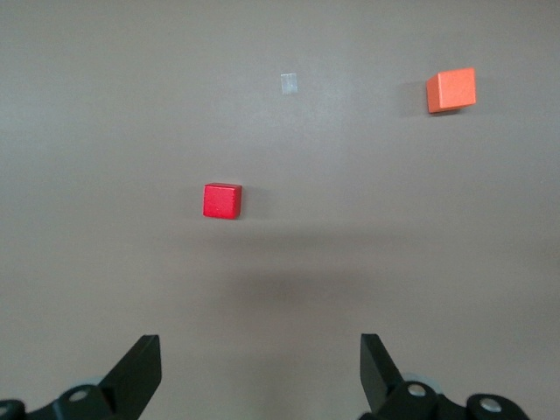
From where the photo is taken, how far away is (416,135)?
0.523m

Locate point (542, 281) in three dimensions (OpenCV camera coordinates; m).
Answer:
(0.420, 0.109, 0.543)

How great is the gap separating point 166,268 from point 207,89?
304 mm

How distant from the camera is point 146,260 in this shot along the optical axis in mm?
582

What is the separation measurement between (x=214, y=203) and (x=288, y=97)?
19.9cm

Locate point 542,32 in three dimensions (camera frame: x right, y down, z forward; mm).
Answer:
(377, -262, 489)

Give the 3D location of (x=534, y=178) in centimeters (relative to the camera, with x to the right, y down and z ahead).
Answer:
(38.9, -5.4, 52.0)

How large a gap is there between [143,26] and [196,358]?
56.0cm

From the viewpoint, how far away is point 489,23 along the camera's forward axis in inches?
19.37

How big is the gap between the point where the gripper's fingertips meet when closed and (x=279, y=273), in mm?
408

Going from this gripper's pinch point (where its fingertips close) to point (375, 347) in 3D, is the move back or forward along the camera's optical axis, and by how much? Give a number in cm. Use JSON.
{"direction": "back", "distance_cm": 3.2}

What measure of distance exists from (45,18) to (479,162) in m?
0.716

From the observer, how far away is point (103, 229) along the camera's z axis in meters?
0.579

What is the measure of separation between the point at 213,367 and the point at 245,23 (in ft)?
1.896

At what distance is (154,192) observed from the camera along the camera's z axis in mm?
563

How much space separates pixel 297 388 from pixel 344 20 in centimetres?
61.1

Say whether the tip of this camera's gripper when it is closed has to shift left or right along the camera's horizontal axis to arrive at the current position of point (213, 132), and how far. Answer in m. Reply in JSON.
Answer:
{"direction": "left", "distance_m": 0.101}

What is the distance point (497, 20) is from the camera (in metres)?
0.491

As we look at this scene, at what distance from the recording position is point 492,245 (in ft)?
1.771

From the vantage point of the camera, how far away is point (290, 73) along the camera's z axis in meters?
0.521

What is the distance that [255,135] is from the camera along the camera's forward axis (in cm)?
53.8

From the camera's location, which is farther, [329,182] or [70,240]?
[70,240]

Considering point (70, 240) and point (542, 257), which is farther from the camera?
point (70, 240)

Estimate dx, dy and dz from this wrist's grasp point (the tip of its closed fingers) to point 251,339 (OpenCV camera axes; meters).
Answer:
(-0.044, 0.158, 0.427)

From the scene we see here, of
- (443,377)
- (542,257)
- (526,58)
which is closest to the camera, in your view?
(526,58)

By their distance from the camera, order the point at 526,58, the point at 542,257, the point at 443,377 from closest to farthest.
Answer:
1. the point at 526,58
2. the point at 542,257
3. the point at 443,377

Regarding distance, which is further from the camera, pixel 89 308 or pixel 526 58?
pixel 89 308
